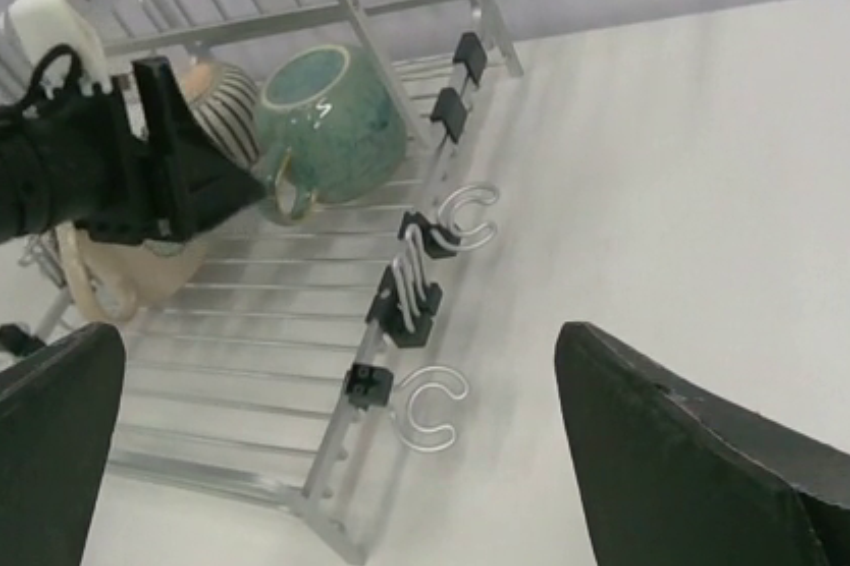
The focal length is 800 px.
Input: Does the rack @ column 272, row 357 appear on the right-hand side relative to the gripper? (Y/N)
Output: N
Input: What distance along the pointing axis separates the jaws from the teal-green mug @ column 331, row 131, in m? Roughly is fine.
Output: 0.32 m along the approach axis.
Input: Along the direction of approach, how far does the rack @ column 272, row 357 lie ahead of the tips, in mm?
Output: About 224 mm along the axis.
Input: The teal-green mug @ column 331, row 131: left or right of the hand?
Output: From what I can see, left.
